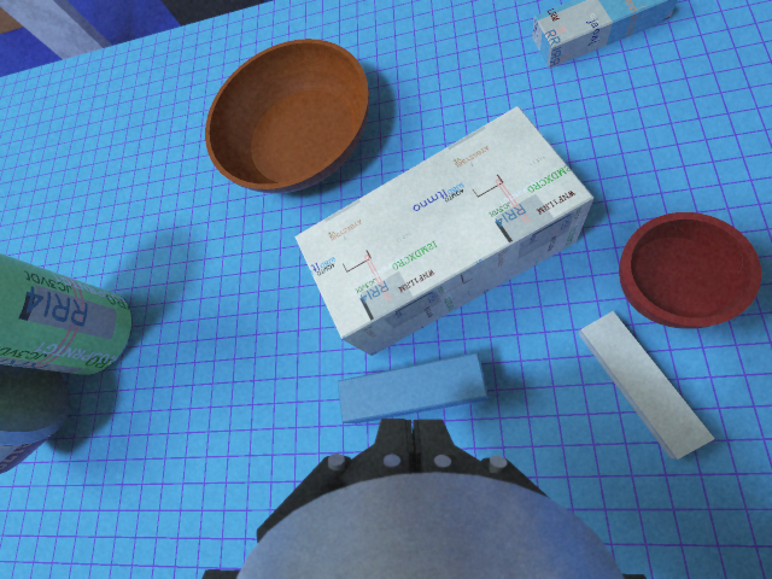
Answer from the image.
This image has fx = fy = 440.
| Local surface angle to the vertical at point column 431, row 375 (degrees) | 90° |
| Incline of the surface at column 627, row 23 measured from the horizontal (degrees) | 89° |
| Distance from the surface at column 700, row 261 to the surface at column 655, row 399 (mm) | 69 mm |
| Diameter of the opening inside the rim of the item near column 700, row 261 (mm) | 45 mm |
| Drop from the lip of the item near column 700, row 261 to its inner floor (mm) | 15 mm |
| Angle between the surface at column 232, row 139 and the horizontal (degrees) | 55° |
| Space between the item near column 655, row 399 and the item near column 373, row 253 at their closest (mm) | 39 mm |
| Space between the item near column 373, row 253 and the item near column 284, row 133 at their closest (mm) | 42 mm |
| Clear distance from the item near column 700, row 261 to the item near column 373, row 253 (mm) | 20 mm |
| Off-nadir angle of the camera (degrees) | 22° |
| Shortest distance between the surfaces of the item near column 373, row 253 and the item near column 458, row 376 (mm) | 13 mm |
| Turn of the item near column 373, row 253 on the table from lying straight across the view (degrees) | 27° |
